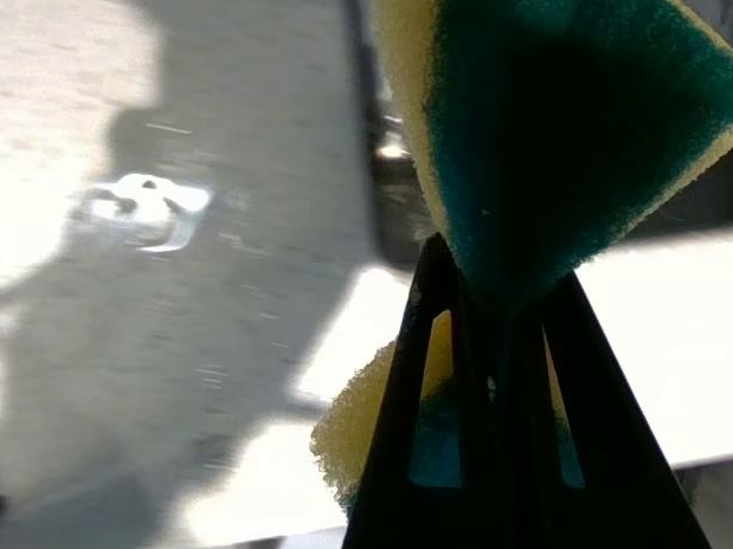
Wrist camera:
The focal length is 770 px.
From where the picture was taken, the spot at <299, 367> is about 296 mm away.
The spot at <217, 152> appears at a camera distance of 279 mm.
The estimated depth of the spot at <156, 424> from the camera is 297 mm.
